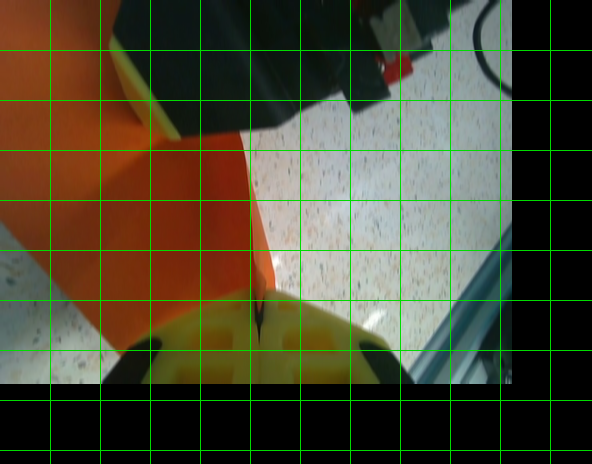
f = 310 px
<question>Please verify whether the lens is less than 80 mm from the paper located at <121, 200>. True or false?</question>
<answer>False</answer>
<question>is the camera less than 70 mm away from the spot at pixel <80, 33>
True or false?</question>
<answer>False</answer>
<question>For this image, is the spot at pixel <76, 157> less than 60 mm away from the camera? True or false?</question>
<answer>False</answer>
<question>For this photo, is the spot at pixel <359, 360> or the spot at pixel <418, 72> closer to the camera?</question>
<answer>It's the spot at pixel <359, 360>.</answer>
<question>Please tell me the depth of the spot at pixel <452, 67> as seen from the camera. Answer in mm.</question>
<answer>265 mm.</answer>
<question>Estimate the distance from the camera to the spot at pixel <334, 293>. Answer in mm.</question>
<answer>Maybe 184 mm.</answer>
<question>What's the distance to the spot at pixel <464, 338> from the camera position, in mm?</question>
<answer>255 mm or so.</answer>
